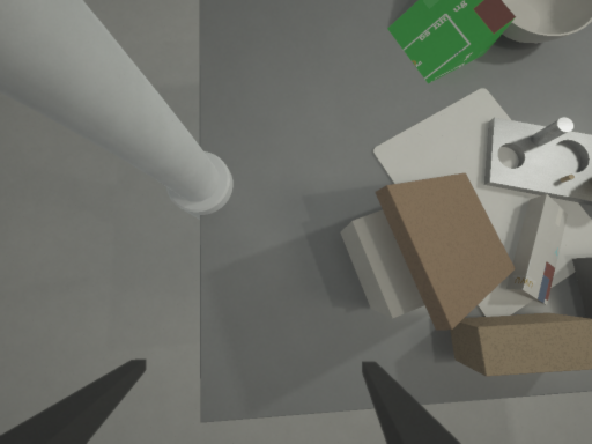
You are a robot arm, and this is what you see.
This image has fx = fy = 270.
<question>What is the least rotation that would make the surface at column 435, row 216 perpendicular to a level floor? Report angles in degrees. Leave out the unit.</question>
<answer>56</answer>
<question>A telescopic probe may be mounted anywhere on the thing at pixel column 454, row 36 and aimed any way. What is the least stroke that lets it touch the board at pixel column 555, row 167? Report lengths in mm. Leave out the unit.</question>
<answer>101</answer>
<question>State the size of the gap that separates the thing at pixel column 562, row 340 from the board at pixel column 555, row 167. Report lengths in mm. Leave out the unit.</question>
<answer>164</answer>
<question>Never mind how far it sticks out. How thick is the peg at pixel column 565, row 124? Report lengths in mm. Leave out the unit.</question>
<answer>21</answer>
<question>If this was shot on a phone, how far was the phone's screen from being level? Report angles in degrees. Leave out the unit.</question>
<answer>11</answer>
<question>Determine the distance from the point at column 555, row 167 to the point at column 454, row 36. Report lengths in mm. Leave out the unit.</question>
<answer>244</answer>
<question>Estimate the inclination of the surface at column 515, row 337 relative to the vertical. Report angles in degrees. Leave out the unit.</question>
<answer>90</answer>
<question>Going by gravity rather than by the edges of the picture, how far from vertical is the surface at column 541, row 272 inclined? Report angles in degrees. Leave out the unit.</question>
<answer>64</answer>
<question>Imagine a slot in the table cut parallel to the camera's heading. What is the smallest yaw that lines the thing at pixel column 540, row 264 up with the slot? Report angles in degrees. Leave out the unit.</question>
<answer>22</answer>
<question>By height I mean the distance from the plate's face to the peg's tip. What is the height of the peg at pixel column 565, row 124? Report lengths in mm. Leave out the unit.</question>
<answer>41</answer>
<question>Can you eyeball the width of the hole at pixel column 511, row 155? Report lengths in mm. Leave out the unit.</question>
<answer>40</answer>
